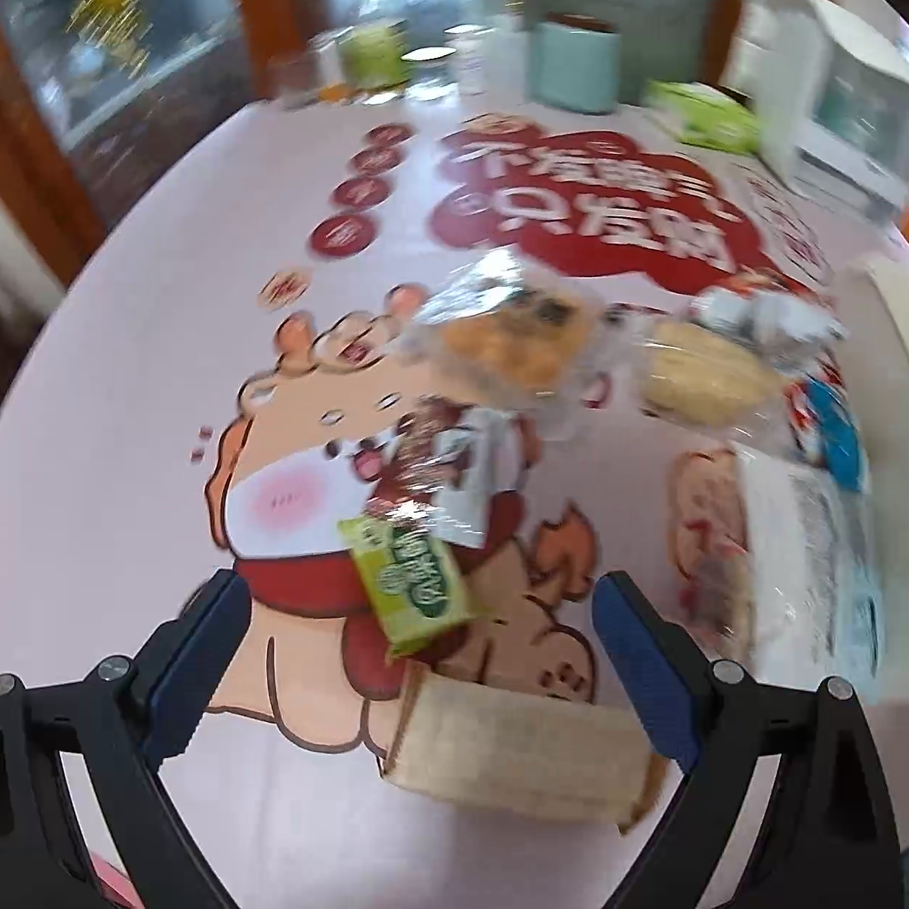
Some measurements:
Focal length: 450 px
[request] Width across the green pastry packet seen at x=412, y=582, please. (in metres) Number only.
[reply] 0.040
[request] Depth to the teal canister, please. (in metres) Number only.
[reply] 0.380
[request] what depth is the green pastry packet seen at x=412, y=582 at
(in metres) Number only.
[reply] 0.186
